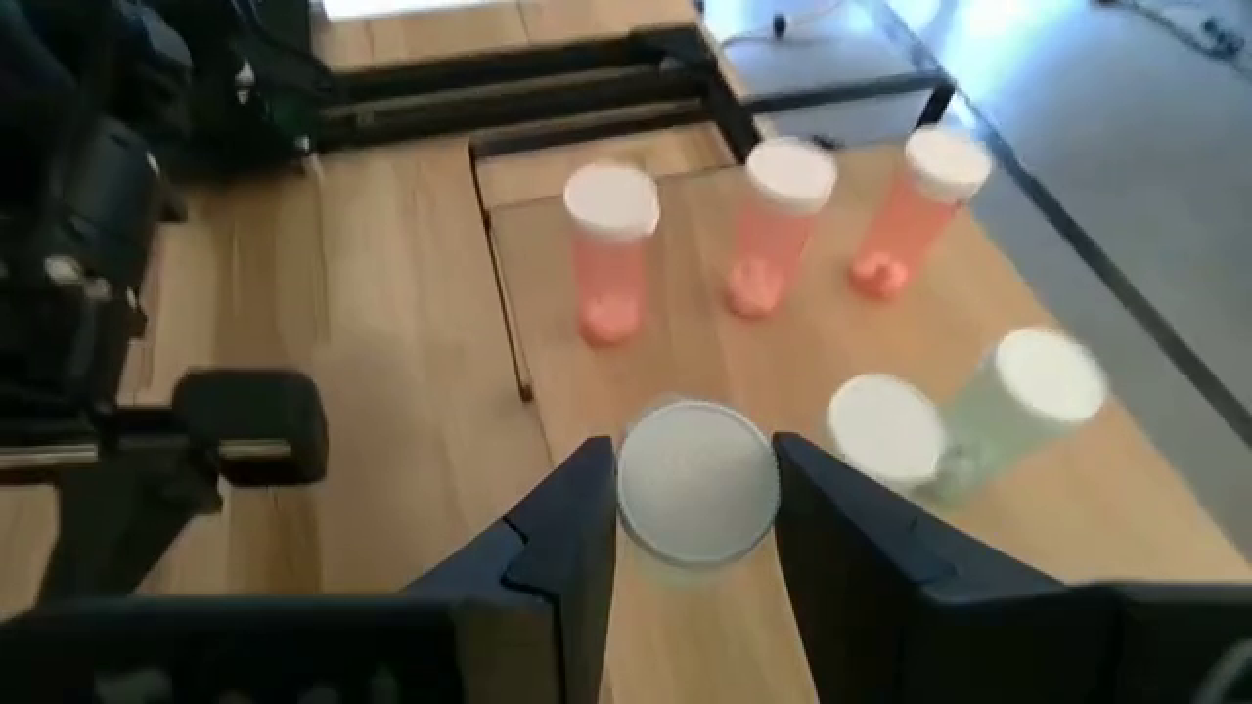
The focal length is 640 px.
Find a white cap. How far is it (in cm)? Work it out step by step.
Position in the image: (697, 485)
Opposite edges: (698, 399), (698, 566)
Size in pixels = 566 − 399 = 167 px
Real size ≈ 2.6 cm
Distance = focal length × real size ÷ size in pixels = 640 × 2.6 ÷ 167 = 10.0 cm
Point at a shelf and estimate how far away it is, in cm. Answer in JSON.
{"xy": [666, 362], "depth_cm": 21.8}
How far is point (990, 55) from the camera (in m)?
2.081
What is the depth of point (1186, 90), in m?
2.031
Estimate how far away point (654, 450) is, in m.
0.100
